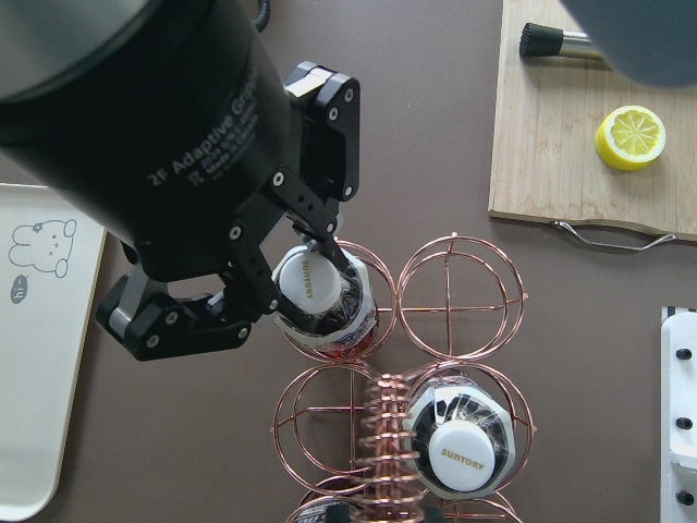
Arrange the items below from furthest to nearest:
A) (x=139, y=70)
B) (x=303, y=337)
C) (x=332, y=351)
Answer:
(x=332, y=351)
(x=303, y=337)
(x=139, y=70)

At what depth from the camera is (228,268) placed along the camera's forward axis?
0.179 m

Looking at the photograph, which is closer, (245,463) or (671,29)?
(671,29)

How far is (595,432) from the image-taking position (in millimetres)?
450

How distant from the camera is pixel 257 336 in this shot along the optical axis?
0.477 metres

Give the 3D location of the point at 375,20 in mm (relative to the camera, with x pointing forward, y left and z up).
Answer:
(553, -28, 267)

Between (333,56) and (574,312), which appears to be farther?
(333,56)

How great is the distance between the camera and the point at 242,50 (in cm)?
12.7

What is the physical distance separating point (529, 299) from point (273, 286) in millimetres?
343

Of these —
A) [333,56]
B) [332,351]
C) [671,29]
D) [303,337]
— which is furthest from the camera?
[333,56]

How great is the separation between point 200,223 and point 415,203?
372mm

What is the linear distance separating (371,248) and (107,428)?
0.295m

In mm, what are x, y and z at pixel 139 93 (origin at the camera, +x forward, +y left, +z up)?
(110, 45, 37)

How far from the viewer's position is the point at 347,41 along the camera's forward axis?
0.547 m

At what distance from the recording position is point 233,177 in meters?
0.143

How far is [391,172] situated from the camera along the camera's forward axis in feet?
1.678

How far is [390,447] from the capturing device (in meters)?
0.315

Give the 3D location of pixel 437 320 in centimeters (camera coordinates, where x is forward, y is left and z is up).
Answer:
(47.5, -8.3, -5.3)

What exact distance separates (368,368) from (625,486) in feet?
0.803

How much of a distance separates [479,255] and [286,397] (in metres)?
0.226

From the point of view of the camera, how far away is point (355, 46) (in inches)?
21.48
